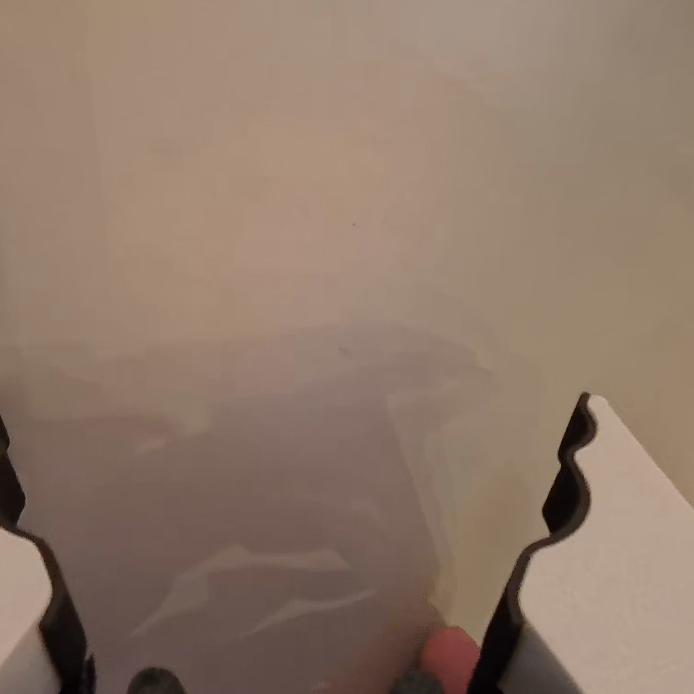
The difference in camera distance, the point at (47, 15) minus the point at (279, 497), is 0.04 m.
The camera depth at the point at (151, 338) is 0.14 m.
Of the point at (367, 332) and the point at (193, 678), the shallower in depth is the point at (193, 678).
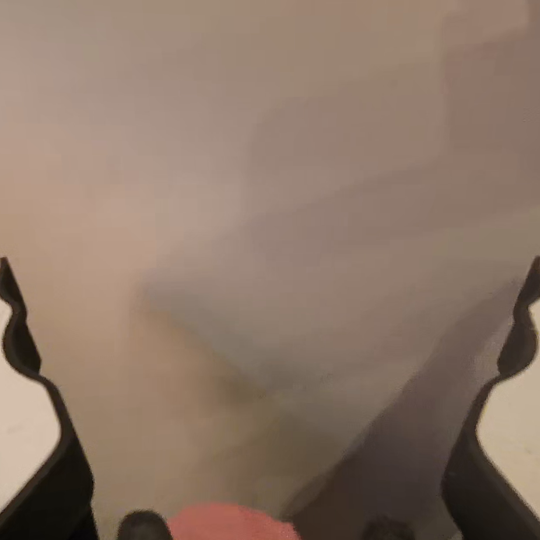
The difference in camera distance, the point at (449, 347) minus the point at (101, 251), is -0.03 m.
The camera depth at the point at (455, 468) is 0.07 m.
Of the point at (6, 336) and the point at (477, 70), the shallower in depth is the point at (6, 336).
